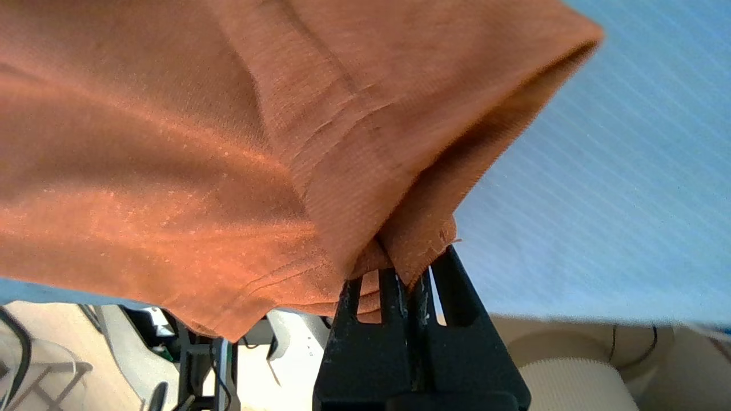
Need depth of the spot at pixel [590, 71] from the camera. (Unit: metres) Close to 0.184 metres.
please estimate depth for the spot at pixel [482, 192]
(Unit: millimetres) The camera is 221 millimetres from the spot at pixel [482, 192].
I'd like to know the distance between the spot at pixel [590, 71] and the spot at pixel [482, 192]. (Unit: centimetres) Around 8.3 centimetres.
